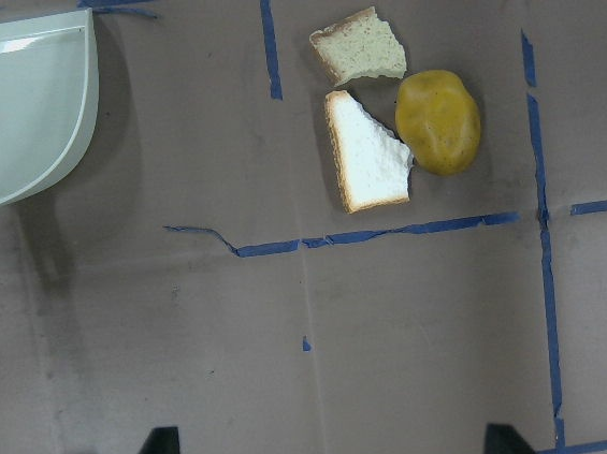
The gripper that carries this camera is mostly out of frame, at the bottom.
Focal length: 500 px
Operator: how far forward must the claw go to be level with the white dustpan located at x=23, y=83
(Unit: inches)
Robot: In the pointing direction, the distance still to close between the jaws and the white dustpan located at x=23, y=83 is 12 inches.
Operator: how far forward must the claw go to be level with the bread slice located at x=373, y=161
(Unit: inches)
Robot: In the pointing direction, the distance still to close between the jaws and the bread slice located at x=373, y=161 is 12 inches.
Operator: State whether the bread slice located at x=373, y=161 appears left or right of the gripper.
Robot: To line up with the bread slice located at x=373, y=161, the gripper must shift right.
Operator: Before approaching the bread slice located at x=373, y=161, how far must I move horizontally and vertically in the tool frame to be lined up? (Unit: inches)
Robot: The alignment correction needed for the bread slice located at x=373, y=161 in gripper coordinates is 2 inches to the right and 4 inches up.
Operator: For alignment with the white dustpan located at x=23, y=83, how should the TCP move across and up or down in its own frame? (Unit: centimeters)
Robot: Aligning the claw with the white dustpan located at x=23, y=83 in the end effector's frame takes 25 centimeters to the left and 18 centimeters up.
